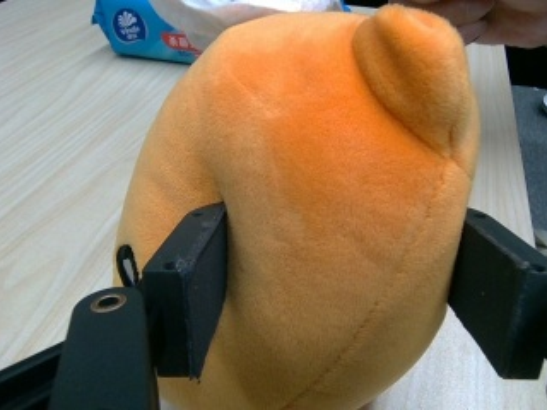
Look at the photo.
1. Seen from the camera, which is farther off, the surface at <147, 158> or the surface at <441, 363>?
The surface at <441, 363>.
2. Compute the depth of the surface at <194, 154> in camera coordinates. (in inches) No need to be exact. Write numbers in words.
Four inches.
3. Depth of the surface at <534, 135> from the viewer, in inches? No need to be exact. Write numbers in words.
Forty-eight inches.
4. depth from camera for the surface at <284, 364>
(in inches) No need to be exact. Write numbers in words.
Three inches.
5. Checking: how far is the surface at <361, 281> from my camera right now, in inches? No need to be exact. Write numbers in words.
Three inches.
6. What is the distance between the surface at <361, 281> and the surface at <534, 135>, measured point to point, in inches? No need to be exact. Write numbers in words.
Fifty-eight inches.
